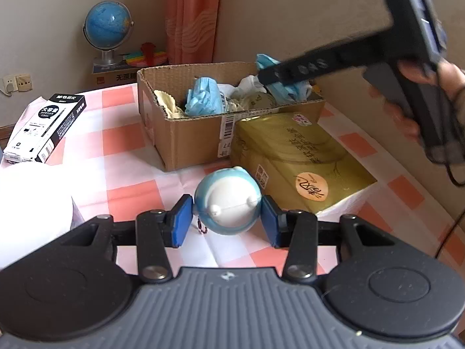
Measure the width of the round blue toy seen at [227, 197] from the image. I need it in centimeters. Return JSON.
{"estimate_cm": 3.6}
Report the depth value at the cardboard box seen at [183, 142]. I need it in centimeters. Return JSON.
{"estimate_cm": 24.3}
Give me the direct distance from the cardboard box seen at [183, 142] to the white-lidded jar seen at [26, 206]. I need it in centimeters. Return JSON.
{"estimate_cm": 16.0}
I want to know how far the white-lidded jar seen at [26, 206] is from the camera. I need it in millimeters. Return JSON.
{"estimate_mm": 126}
